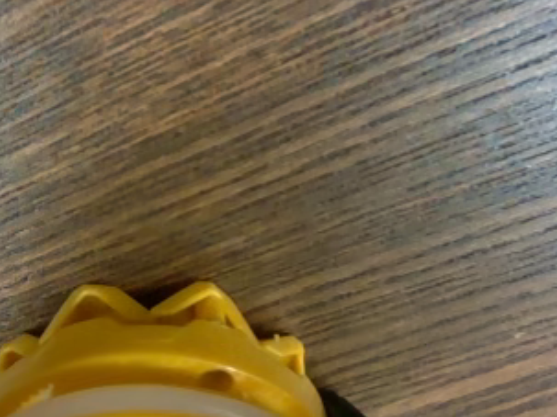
[request] Range to the spot at pixel column 241, row 405, in metres?
[reply] ~0.068 meters
[request] Range to the spot at pixel column 291, row 188, in metres?
[reply] ~0.077 meters
[request] Range to the spot at pixel column 493, row 122, in metres?
[reply] ~0.077 meters
[request] Range to the spot at pixel column 500, row 146, in metres?
[reply] ~0.079 meters
[request] Range to the spot at pixel column 192, row 228, in metres?
[reply] ~0.078 meters
[request] Range to the spot at pixel column 221, row 208, in metres?
[reply] ~0.077 meters
[request] Would you say the spot at pixel column 445, row 197 sits under 0.048 meters away from the camera?
[reply] No
